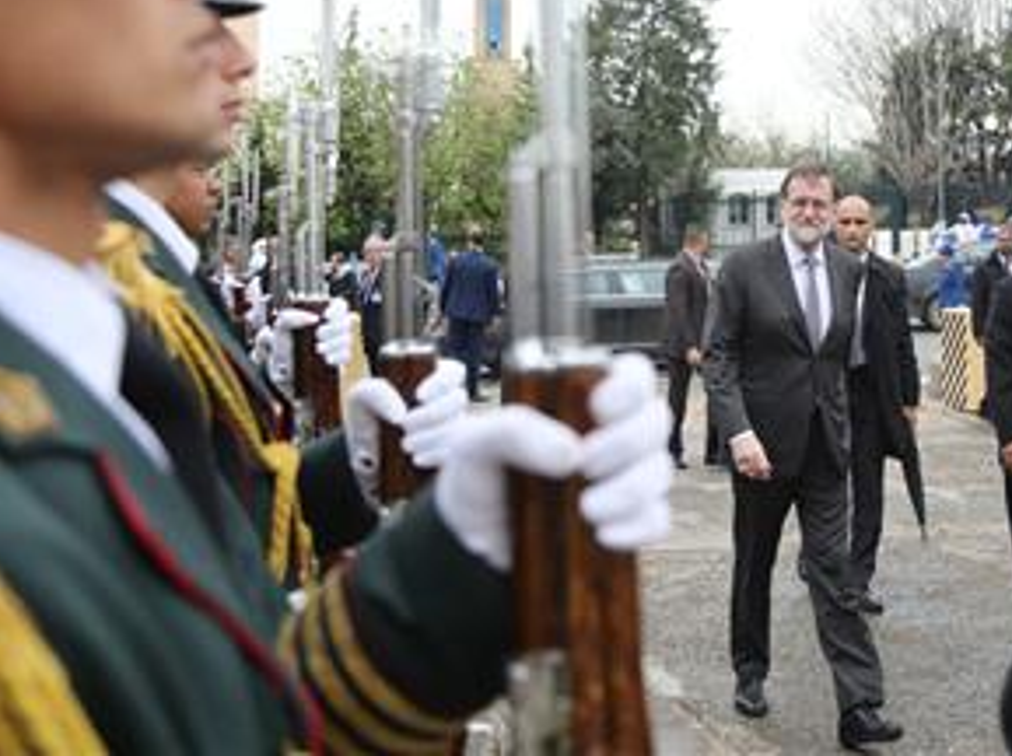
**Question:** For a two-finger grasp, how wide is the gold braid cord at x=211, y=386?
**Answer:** 0.05 metres or so.

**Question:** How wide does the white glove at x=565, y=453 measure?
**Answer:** About 0.11 metres, judging by the image.

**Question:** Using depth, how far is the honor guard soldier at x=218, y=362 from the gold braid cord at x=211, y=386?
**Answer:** It comes to 0.07 metres.

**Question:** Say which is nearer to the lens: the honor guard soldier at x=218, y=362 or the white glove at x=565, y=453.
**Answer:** The white glove is nearer the lens.

